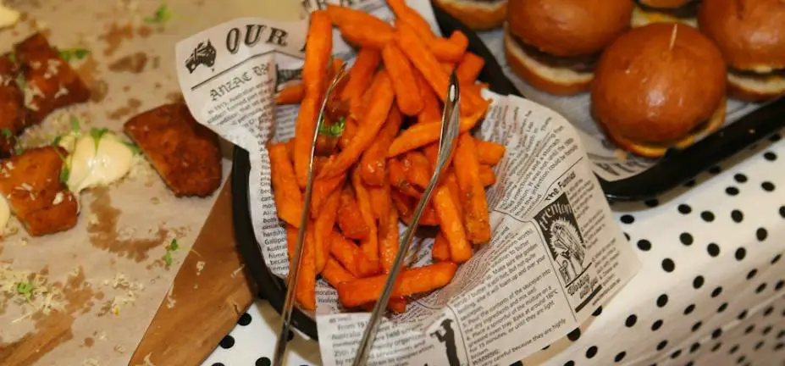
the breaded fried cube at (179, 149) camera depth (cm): 52.8
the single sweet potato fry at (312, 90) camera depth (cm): 49.1
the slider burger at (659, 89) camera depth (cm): 50.6
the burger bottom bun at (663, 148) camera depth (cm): 52.0
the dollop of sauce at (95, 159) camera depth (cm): 53.5
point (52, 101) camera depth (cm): 55.5
